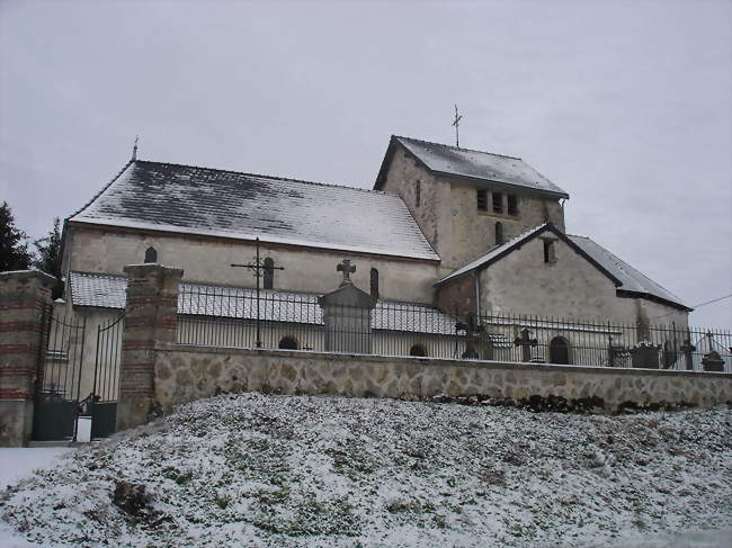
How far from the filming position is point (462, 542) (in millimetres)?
9156

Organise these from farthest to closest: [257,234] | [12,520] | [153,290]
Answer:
[257,234]
[153,290]
[12,520]

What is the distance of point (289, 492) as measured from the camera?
9750mm

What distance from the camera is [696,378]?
702 inches

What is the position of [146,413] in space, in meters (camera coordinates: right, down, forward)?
(-3.85, 2.46, 13.04)

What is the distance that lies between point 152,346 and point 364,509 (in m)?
5.63

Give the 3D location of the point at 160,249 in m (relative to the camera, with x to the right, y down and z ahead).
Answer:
(-7.03, -0.85, 25.38)

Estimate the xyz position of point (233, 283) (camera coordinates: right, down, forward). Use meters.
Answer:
(-4.70, 0.32, 26.33)

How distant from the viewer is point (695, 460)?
13336 millimetres

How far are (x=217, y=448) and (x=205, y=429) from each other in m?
0.86

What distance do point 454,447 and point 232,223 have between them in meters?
16.8

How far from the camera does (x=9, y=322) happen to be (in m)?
13.8

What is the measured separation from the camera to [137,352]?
524 inches

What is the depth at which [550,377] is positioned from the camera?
16.3 meters

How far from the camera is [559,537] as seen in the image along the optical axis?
9711 millimetres

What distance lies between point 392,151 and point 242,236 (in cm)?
1092

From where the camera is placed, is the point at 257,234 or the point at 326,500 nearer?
the point at 326,500

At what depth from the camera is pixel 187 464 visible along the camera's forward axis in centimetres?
1020

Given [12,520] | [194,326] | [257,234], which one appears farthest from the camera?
[257,234]

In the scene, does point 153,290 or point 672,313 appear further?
point 672,313

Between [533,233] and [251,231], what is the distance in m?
10.1

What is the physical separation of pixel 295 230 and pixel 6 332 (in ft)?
48.7

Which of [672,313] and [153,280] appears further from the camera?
[672,313]
